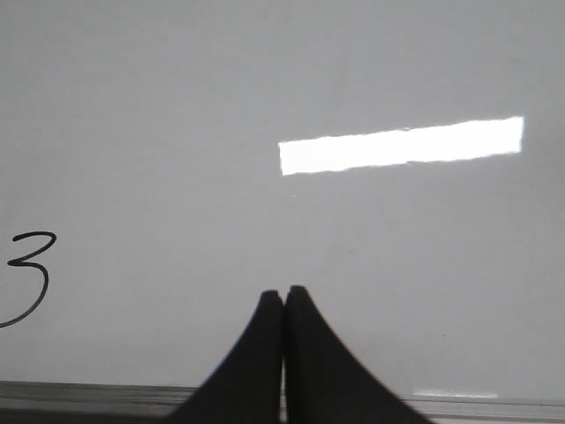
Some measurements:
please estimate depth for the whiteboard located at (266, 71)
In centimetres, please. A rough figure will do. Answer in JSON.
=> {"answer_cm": 36}
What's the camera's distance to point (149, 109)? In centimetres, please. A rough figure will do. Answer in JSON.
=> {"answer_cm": 37}
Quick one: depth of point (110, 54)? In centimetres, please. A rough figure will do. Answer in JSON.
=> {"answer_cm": 40}
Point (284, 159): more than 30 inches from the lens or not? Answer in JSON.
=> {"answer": false}
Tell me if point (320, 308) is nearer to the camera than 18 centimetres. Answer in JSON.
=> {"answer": false}
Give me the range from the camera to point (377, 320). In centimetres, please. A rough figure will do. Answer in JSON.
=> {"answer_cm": 27}
